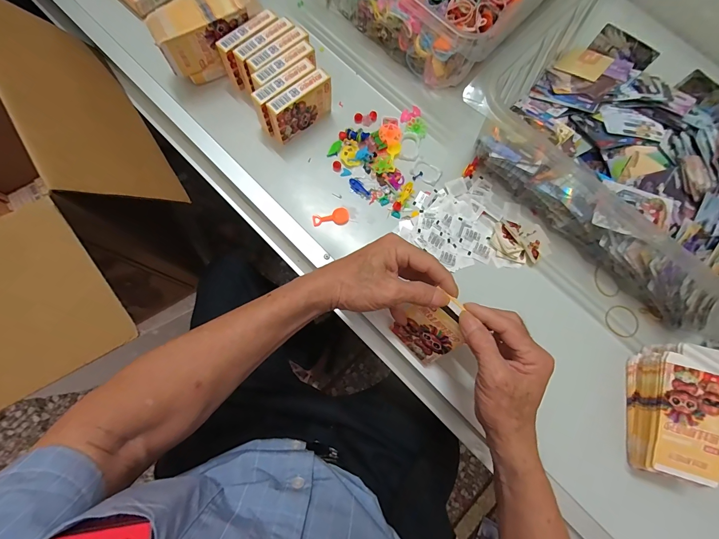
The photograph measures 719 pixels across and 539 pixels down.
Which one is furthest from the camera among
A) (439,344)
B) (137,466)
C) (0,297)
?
(0,297)

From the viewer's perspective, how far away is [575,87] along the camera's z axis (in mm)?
471

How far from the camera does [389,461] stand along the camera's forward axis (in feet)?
1.578

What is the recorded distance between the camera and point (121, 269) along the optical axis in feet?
1.773

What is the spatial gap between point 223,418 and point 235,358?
0.186 m

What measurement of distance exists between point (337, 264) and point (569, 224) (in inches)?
13.00

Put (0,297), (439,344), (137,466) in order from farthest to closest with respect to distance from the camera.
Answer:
(0,297)
(439,344)
(137,466)

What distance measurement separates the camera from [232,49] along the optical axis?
435 millimetres

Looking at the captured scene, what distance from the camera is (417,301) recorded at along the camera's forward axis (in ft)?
1.060

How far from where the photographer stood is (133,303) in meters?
0.673

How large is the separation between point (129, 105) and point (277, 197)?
0.985ft

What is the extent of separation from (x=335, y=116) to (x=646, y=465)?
23.37 inches

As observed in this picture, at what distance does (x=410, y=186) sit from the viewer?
0.466m

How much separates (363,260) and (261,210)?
224 millimetres

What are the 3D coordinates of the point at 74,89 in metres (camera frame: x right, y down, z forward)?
(-0.369, -0.234, 0.427)

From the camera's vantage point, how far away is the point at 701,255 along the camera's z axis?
1.303 ft

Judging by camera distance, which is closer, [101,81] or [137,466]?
[137,466]

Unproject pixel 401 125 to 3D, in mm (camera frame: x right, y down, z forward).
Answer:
(64, -218, 499)

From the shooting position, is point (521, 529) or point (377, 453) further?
point (377, 453)

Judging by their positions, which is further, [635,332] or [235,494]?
[635,332]

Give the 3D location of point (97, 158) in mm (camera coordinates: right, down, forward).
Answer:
(-405, -172, 510)

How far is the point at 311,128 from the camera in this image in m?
0.486

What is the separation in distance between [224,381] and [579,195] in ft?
1.514
